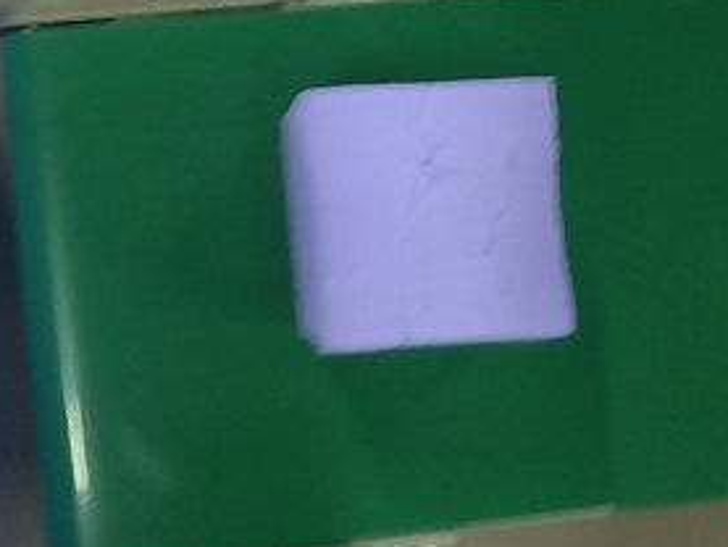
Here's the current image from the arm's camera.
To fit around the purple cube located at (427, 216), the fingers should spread 7.2 cm.
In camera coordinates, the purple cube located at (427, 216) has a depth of 31.9 cm.
